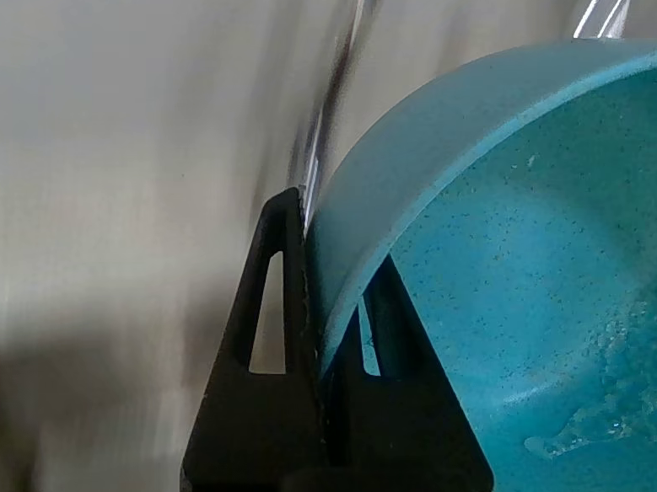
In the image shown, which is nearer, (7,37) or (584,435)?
(584,435)

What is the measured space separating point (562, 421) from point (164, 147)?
0.386m

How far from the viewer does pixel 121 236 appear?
0.451 metres

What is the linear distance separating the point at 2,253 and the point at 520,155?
0.398m

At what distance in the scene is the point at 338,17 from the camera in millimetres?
442

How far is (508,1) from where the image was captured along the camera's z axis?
1.658ft

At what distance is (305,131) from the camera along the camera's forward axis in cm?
40.1

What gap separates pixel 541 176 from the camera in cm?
14.8

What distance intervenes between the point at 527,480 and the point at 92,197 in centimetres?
39.1

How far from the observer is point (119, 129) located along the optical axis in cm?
42.7

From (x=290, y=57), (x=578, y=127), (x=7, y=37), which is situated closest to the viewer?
(x=578, y=127)

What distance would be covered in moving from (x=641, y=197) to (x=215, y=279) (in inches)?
14.19

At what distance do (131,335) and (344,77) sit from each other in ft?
0.882

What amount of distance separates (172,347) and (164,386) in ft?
0.112

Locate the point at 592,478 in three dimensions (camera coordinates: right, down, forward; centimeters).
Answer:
(6.6, 5.9, 15.1)

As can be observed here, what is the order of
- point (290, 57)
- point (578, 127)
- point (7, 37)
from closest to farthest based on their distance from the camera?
point (578, 127) < point (7, 37) < point (290, 57)

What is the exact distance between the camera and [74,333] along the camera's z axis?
0.396 meters

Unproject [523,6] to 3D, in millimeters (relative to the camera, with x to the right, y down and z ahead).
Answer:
(172, -215, 516)

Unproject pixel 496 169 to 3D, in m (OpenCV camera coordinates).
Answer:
(0.042, -0.019, 0.147)

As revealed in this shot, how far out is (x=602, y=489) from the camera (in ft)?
0.488

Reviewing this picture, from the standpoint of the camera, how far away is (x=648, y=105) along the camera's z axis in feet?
0.437

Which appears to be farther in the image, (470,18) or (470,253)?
(470,18)

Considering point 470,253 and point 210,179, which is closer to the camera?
point 470,253
